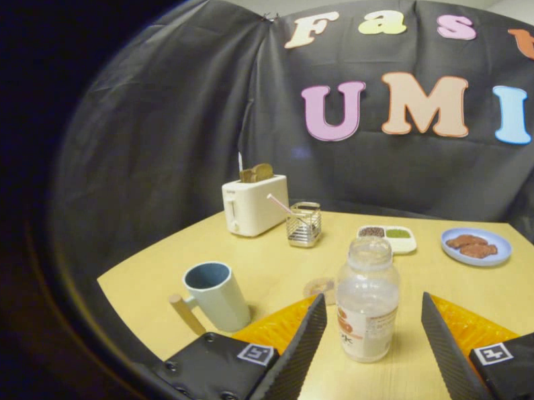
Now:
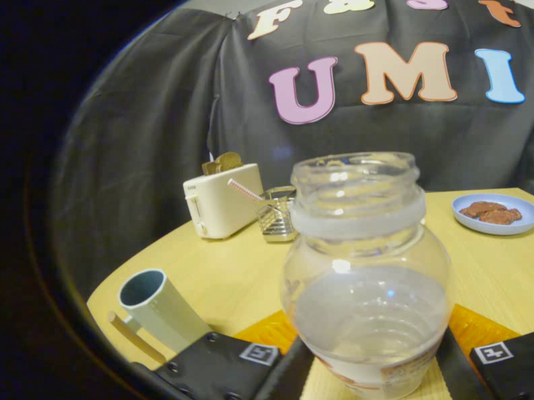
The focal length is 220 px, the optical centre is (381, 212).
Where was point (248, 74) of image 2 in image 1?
[282, 84]
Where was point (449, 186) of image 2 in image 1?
[448, 214]
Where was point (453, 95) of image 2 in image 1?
[464, 132]
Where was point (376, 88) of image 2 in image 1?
[396, 118]
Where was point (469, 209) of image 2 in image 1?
[455, 241]
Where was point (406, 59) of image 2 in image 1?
[427, 92]
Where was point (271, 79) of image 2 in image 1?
[303, 93]
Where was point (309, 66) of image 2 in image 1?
[339, 87]
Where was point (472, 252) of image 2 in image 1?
[442, 275]
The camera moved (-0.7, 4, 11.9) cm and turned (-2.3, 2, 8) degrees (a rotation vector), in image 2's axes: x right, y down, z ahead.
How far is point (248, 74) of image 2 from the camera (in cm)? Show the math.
Same point in image 1: (282, 84)
Lens distortion: too large to triangulate
Depth by eye ≈ 64.8 cm
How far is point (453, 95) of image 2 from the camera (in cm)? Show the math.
Same point in image 1: (464, 132)
Lens distortion: too large to triangulate
Depth by eye ≈ 62.6 cm
